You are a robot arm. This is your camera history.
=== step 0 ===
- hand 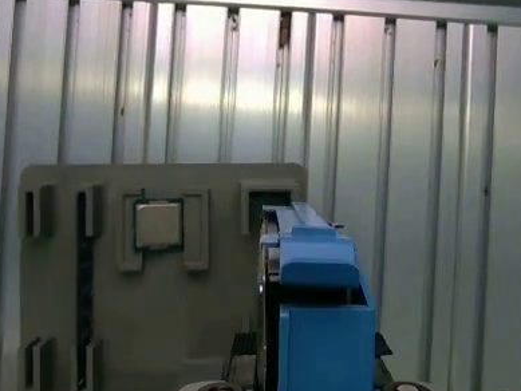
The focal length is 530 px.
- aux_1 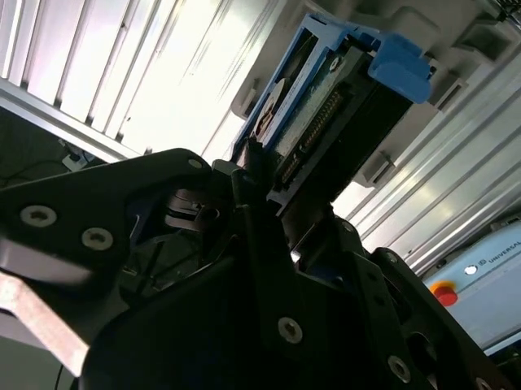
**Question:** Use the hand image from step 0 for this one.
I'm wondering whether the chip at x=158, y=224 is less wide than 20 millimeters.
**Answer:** No

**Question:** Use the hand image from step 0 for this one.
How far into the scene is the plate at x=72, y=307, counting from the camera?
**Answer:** 380 millimeters

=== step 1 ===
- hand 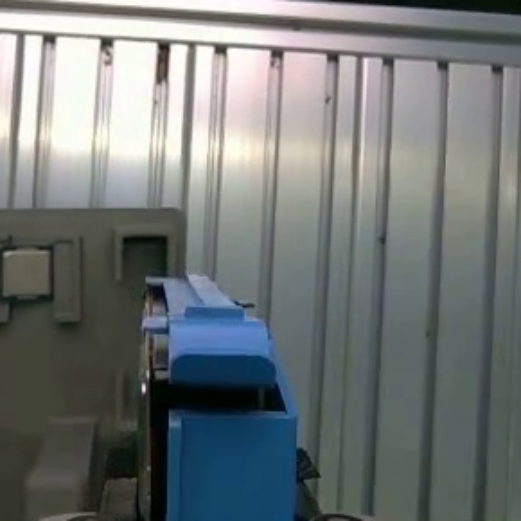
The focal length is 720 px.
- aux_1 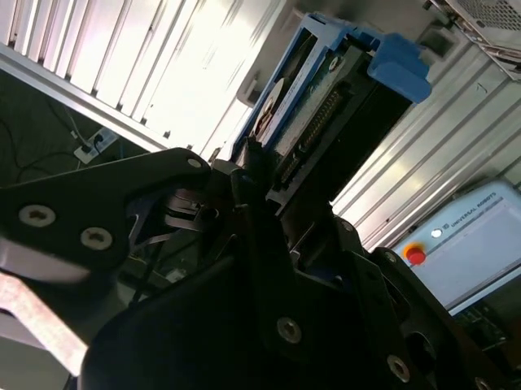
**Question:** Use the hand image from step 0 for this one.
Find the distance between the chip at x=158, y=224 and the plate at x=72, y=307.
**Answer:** 87 millimeters

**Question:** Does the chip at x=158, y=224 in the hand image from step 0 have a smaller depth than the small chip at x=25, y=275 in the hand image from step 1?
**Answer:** Yes

